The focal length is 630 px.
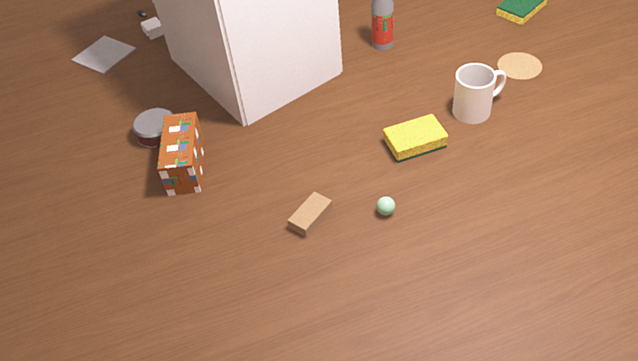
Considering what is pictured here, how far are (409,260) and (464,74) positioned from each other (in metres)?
0.409

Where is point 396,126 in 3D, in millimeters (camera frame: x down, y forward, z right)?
(-102, 1183, 146)

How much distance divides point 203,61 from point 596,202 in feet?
2.568

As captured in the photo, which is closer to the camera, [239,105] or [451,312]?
[451,312]

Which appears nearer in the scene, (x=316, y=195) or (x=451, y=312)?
(x=451, y=312)

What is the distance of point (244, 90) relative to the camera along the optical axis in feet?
3.956

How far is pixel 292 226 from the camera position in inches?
42.15

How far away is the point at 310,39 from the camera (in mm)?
1238

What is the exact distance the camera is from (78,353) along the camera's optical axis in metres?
0.955

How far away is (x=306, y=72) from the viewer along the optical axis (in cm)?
128.3

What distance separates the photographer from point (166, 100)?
4.394 feet

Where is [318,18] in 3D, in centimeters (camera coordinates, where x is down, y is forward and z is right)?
(-31.3, 121.8, -0.2)

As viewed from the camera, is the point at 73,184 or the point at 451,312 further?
the point at 73,184

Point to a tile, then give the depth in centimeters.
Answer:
[103, 54], 146.4 centimeters

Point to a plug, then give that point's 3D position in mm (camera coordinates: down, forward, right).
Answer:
(152, 27), at (-358, 1481, -391)

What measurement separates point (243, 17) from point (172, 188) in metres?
0.331

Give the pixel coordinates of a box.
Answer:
(310, 213)

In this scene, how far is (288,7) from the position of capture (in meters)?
1.156

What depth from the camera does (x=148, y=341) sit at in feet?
3.147

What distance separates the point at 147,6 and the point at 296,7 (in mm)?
591

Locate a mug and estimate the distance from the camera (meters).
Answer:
(474, 98), 1.169 meters
